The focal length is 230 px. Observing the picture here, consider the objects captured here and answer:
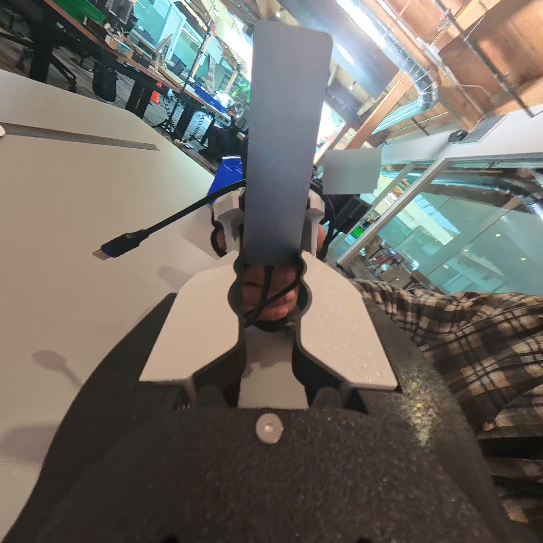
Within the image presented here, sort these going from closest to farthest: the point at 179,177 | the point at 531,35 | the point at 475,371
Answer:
the point at 475,371 → the point at 179,177 → the point at 531,35

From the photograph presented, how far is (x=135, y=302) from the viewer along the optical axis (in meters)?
0.219

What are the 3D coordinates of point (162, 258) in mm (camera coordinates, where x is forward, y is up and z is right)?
(289, 16, -138)

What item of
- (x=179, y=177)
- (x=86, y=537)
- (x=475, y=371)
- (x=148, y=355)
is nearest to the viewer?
(x=86, y=537)

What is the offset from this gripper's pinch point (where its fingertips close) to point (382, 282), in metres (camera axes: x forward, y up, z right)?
(0.288, -0.032, 0.212)

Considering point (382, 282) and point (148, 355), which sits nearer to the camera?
point (148, 355)

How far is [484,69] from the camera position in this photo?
2996 mm

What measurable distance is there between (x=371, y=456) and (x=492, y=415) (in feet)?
1.193

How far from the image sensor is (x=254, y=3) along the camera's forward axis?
4773 mm

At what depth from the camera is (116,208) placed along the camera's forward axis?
30.5 centimetres

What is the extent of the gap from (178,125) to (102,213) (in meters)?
4.349

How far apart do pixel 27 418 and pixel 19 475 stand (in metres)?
0.026

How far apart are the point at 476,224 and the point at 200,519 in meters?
3.417

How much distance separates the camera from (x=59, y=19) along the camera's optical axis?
155.0 cm

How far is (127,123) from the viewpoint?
0.578 meters

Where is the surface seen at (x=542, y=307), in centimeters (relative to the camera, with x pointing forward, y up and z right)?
(30.6, -4.8, 36.5)

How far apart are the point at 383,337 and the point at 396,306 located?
1.235ft

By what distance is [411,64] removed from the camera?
2.869m

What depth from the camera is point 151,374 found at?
0.207ft

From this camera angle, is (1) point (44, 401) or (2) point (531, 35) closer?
(1) point (44, 401)

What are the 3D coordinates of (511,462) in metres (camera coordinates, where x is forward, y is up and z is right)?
(0.246, -0.206, 0.259)

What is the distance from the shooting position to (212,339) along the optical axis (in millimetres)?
74

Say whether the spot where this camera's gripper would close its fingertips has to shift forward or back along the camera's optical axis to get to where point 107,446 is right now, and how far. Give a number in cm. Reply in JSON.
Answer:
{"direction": "back", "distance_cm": 9.4}

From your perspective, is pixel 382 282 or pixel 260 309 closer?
pixel 260 309

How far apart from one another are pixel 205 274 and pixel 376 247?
14.398ft

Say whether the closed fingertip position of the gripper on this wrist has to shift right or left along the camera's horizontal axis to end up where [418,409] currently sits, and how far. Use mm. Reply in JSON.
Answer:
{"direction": "right", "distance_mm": 37}

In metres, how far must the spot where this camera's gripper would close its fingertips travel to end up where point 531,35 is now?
4.445
